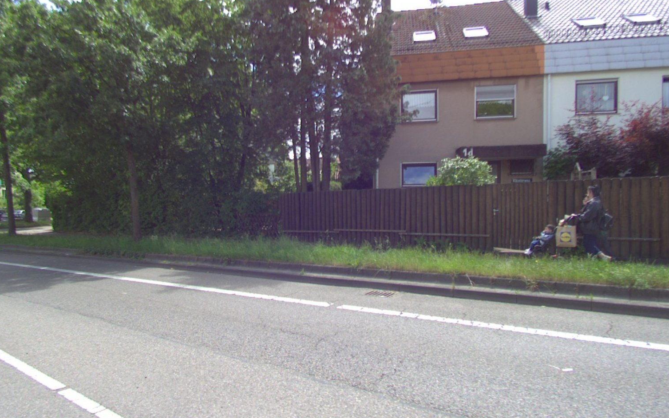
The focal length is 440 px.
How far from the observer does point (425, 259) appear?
29.2ft

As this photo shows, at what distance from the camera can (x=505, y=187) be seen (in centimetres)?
1114

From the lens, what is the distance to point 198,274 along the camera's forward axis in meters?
10.9

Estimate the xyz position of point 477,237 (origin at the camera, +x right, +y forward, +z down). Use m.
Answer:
(3.60, 11.54, 0.71)

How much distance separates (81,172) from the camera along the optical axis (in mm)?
24452

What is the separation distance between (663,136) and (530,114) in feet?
14.2

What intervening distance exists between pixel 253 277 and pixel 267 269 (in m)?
0.44

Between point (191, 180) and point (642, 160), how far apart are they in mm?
15404

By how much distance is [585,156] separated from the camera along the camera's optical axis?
47.8 feet

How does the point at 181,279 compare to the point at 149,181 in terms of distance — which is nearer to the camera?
the point at 181,279

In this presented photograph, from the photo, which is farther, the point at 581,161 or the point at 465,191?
the point at 581,161

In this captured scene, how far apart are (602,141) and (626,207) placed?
15.3 feet

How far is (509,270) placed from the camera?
791 centimetres

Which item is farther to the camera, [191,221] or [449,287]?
[191,221]

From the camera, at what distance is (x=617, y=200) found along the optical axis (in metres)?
9.80

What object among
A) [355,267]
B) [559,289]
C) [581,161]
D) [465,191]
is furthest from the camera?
[581,161]

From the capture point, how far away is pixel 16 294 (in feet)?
27.8

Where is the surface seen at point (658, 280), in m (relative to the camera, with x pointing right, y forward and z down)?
(4.67, 6.77, 1.01)

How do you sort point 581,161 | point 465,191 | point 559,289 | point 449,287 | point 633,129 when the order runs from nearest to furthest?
1. point 559,289
2. point 449,287
3. point 465,191
4. point 633,129
5. point 581,161

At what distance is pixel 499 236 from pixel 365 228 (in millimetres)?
3817

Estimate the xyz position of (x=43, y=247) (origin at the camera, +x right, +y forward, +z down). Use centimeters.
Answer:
(-1142, 1662, 149)

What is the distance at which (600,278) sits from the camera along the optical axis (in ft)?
23.5

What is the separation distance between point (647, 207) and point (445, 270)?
466 cm
